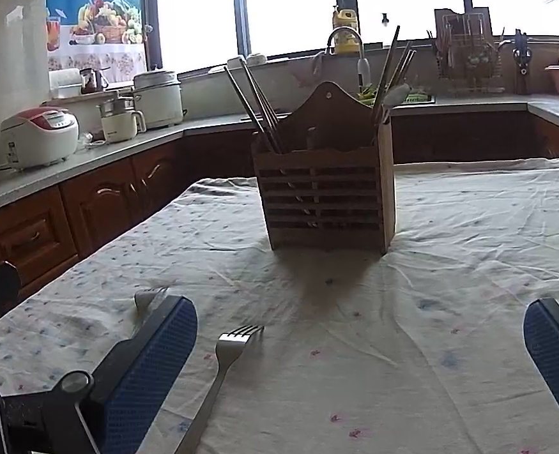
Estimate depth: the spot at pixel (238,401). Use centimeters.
24.7 centimeters.

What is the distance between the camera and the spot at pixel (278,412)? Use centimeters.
23.4 centimeters.

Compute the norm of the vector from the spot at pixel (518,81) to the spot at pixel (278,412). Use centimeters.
175.2 centimeters.

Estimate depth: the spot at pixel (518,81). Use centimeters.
141.8 centimeters.

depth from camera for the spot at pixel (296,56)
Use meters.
2.120 meters.

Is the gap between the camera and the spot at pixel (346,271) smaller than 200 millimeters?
Nope.

